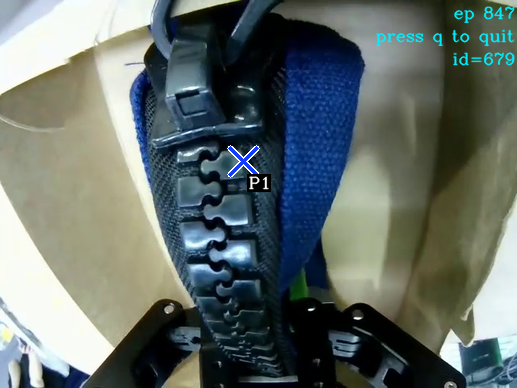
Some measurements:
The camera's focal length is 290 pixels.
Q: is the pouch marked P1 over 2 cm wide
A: yep
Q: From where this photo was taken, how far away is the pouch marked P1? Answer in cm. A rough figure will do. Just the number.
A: 6
